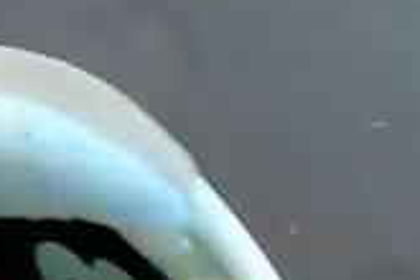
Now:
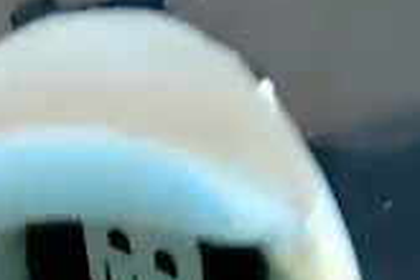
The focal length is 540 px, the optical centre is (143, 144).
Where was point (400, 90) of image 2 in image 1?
[269, 128]
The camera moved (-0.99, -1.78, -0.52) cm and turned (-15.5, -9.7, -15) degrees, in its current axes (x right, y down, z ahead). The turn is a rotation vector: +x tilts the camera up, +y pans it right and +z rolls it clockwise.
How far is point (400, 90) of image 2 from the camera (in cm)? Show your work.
In image 1: (269, 128)
Lens distortion: too large to triangulate
Estimated depth ≈ 16.6 cm
